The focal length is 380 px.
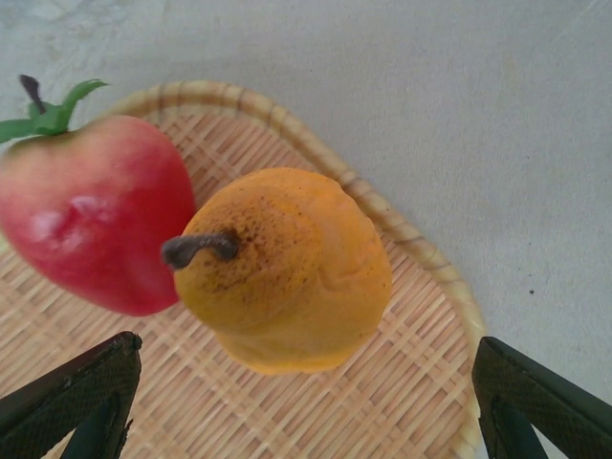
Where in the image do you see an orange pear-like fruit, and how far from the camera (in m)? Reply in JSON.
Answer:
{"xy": [286, 269], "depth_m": 0.081}

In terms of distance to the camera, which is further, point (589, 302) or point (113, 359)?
point (589, 302)

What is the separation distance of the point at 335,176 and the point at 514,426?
0.336ft

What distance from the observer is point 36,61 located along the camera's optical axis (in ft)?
0.59

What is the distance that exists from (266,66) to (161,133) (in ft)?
0.28

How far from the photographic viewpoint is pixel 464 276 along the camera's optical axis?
174mm

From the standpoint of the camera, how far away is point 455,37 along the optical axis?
0.644 ft

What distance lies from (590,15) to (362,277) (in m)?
0.21

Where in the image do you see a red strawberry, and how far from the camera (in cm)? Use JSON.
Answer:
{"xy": [95, 214], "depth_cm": 11.2}

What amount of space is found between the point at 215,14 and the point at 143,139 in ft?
0.36

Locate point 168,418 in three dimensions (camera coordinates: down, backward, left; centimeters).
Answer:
(7.6, -14.8, 5.3)

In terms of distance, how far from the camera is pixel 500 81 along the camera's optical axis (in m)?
0.19

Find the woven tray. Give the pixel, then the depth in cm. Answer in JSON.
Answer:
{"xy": [315, 410], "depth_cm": 15.0}

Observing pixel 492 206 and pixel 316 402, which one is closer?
pixel 316 402

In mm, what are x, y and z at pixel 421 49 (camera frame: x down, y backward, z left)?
(-92, -194, -61)

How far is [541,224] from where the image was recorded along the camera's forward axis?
0.592 feet

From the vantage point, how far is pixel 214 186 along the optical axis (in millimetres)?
162

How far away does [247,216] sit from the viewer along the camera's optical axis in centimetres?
7.9

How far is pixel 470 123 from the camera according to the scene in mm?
188

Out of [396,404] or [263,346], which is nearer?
[263,346]
